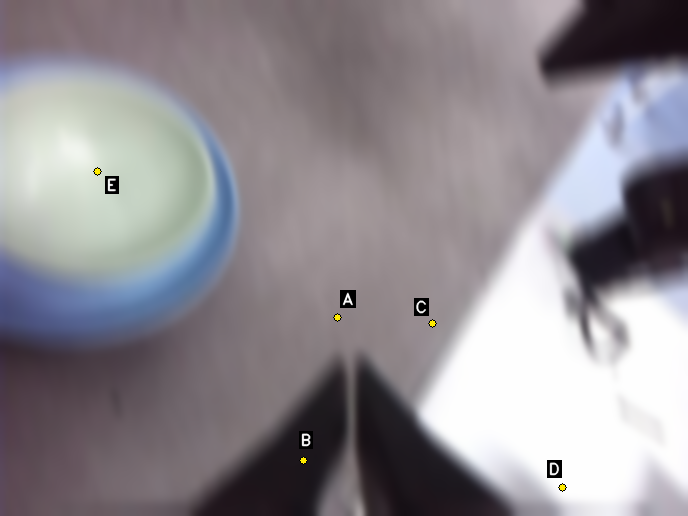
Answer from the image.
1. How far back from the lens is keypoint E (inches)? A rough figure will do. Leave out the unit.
12
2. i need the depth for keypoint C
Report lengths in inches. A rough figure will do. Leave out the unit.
16
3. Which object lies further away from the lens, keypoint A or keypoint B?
keypoint A
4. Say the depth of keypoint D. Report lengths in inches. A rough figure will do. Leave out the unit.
16
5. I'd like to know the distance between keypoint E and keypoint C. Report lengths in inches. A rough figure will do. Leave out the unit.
11
